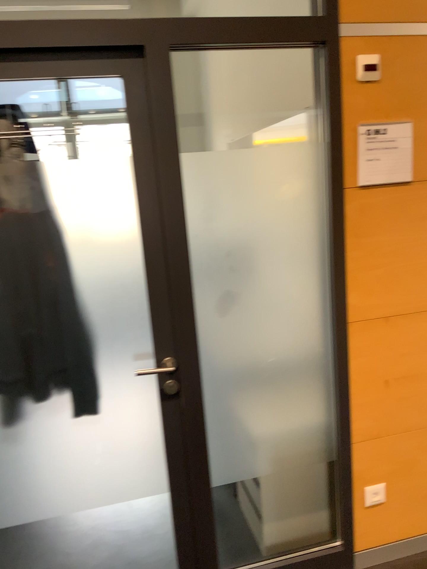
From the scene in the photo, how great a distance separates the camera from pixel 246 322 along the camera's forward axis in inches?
67.4

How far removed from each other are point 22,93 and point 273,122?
2.23 m

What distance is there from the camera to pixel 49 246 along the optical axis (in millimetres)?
1540

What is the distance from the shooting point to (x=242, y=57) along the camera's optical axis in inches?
142

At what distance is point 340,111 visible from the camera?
5.40ft

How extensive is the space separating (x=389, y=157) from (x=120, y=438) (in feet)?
4.59

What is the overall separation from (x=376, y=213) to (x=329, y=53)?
58cm

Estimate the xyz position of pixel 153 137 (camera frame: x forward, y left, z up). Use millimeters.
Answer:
(1505, 188, 448)

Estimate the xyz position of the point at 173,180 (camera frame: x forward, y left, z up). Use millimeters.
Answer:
(1549, 128, 323)

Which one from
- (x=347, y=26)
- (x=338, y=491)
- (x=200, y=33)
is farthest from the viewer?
(x=338, y=491)

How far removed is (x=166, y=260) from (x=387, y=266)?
0.85 meters

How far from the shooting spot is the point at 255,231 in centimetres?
166

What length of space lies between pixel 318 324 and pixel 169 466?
76cm

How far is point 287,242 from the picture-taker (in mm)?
1700

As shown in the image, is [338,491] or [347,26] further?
[338,491]

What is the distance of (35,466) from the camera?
5.36ft

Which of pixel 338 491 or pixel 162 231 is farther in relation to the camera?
pixel 338 491

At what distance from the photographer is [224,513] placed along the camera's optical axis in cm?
234

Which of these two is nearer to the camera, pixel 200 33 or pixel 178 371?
pixel 200 33

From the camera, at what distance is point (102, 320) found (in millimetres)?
1604

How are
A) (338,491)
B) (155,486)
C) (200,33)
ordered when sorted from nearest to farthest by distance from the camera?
1. (200,33)
2. (155,486)
3. (338,491)

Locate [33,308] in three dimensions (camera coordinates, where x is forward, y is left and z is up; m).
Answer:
(1.58, 0.60, -0.10)

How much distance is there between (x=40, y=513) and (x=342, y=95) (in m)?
1.80
